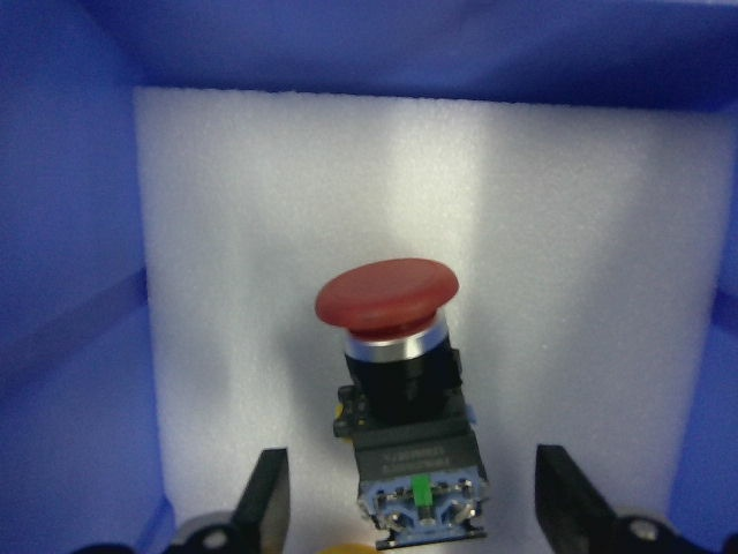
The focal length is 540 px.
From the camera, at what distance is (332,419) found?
18.0cm

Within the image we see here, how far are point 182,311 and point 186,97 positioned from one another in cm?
6.4

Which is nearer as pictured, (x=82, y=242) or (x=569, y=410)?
(x=82, y=242)

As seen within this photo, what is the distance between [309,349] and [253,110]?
0.247ft

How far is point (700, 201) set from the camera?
161 mm

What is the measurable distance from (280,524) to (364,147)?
106 mm

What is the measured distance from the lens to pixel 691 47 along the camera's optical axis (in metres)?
0.129

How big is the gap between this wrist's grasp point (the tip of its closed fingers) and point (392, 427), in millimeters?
21

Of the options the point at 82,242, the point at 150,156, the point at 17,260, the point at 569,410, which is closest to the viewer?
the point at 17,260

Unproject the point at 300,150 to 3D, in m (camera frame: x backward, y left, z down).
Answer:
(-0.158, 0.021, -0.037)

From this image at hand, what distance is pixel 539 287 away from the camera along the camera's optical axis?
0.168 metres

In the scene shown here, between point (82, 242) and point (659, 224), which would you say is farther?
point (659, 224)

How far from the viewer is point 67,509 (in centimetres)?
13.0

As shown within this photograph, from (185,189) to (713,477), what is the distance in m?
0.184

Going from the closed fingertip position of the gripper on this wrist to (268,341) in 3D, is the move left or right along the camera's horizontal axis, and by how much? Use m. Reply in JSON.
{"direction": "left", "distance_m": 0.045}

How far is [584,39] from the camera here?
0.128 metres

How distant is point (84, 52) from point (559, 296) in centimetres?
14.6

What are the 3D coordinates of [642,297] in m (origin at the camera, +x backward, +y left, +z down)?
(-0.168, -0.085, 0.006)

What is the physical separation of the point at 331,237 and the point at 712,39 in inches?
4.31

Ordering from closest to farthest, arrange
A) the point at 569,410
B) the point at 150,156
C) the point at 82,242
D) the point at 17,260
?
the point at 17,260 < the point at 82,242 < the point at 150,156 < the point at 569,410

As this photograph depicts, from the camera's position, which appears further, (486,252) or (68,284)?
(486,252)

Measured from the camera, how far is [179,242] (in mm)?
164

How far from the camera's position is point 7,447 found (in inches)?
4.27

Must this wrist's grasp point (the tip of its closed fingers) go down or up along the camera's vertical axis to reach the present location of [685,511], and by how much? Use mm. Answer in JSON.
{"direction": "down", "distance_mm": 21}

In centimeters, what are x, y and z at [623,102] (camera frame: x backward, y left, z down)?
(-15.5, -7.3, -5.1)

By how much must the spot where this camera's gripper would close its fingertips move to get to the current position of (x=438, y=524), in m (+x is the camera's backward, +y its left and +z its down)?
(0.010, -0.007, 0.012)

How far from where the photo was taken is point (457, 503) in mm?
149
